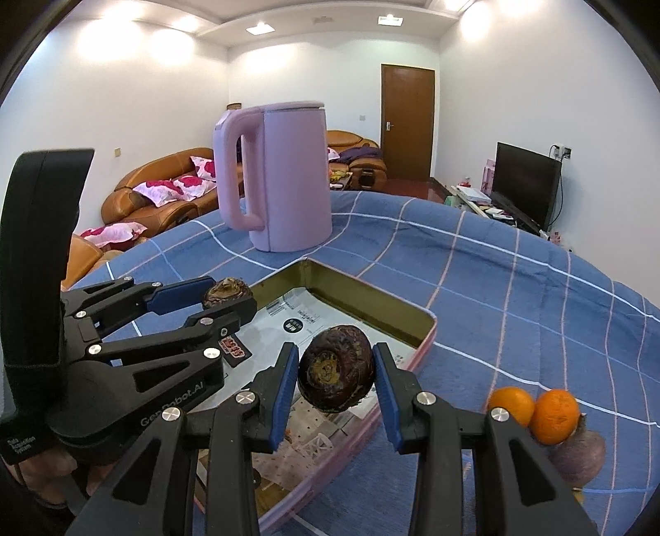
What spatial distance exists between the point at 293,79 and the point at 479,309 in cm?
447.2

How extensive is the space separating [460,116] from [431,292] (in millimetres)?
3381

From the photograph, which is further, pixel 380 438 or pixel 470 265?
pixel 470 265

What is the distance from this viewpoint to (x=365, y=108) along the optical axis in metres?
3.32

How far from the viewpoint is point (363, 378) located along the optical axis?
102 millimetres

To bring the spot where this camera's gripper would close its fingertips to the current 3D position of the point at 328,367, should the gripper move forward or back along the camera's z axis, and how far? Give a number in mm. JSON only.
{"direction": "back", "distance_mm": 23}

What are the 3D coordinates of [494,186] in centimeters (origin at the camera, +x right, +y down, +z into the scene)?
(130.5, -78.5, 163.3)

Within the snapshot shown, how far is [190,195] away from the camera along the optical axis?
6.594 feet

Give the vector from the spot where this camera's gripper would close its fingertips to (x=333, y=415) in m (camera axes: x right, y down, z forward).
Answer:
(-0.001, 0.058, 0.036)

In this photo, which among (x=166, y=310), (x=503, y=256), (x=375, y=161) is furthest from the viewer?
(x=375, y=161)

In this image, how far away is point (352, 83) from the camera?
3096 millimetres

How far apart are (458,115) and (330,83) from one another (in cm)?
204.3

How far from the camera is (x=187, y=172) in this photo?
2.39 m

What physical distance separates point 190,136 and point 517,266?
3.90 meters

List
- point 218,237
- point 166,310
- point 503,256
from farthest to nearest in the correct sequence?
point 218,237
point 503,256
point 166,310

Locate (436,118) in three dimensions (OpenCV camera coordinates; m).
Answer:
(1.704, -2.714, 3.271)

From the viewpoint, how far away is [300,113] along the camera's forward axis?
0.871 feet

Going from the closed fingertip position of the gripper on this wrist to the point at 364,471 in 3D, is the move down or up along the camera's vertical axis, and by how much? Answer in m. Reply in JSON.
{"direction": "down", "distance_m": 0.084}

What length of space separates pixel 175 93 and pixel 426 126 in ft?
12.53

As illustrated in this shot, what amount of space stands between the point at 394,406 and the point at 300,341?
6.27 inches

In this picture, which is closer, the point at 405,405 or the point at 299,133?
the point at 405,405

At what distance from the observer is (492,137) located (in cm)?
176.9

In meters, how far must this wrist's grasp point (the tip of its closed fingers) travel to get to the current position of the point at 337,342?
0.02

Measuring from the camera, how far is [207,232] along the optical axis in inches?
14.92

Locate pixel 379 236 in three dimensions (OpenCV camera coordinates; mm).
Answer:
(71, -71, 374)

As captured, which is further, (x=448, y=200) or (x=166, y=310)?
(x=448, y=200)

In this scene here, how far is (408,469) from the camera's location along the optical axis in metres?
0.13
